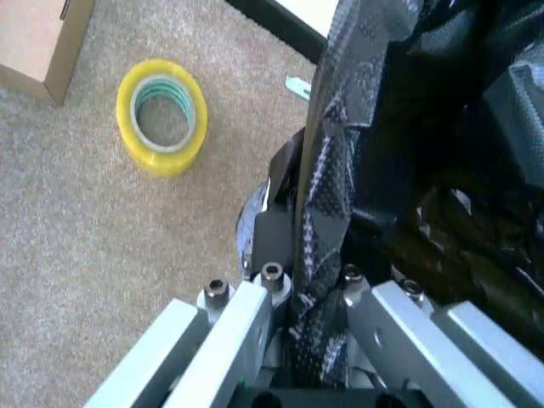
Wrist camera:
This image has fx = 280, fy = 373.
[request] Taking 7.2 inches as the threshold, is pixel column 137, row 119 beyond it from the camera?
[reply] Yes.
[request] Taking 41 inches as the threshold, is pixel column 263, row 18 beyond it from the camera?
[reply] No.
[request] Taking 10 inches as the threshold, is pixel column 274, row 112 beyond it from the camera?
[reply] Yes.
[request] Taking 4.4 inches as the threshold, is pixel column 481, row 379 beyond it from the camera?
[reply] No.
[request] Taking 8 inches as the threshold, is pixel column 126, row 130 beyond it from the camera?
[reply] Yes.
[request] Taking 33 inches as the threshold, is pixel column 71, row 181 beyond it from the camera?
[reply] No.
